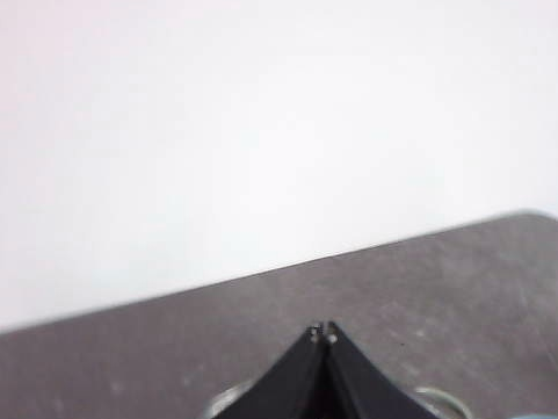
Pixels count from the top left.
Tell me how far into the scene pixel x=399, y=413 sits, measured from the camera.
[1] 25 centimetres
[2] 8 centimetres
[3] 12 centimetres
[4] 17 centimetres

[2]

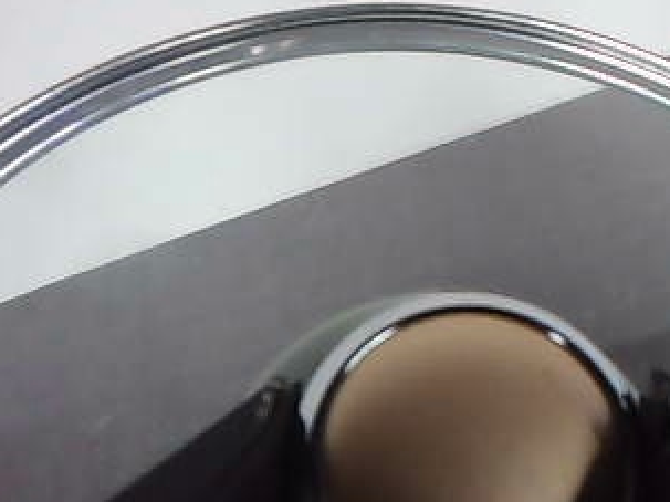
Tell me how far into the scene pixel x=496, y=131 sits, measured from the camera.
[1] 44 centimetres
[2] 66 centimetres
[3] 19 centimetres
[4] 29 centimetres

[2]

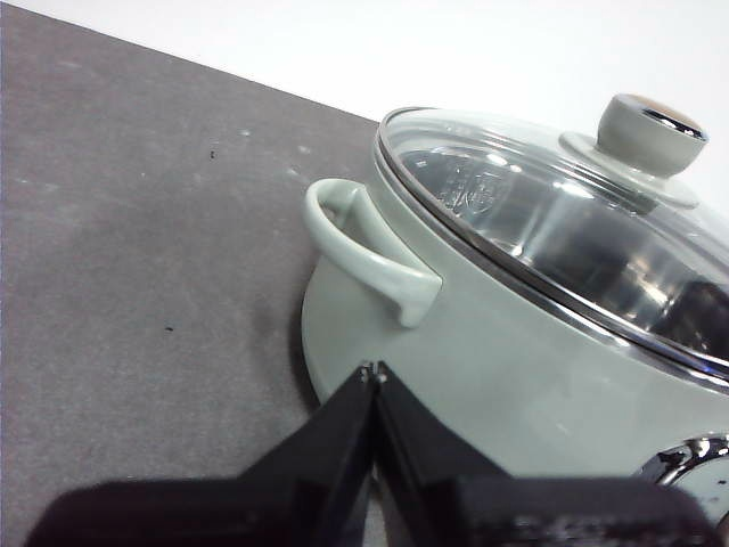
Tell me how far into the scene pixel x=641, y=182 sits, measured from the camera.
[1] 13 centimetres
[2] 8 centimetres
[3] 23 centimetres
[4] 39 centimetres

[3]

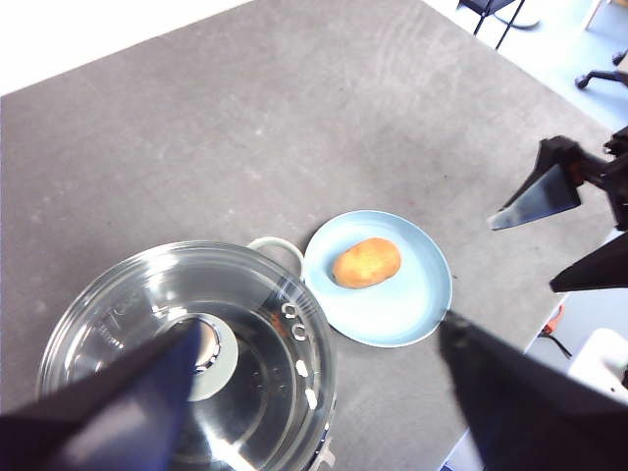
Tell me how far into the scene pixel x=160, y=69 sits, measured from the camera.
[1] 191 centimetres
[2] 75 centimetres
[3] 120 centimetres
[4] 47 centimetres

[2]

